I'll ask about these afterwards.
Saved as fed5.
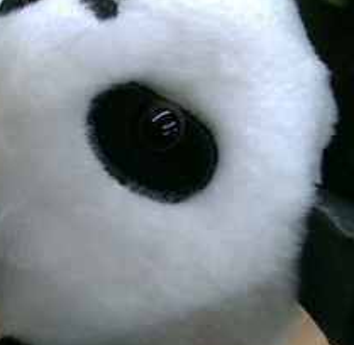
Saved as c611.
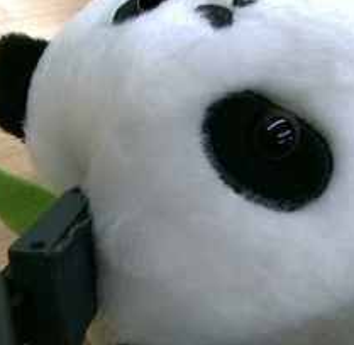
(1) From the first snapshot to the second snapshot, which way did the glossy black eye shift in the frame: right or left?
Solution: right
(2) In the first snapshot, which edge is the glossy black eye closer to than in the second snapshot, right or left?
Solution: left
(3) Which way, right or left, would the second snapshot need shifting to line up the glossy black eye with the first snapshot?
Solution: left
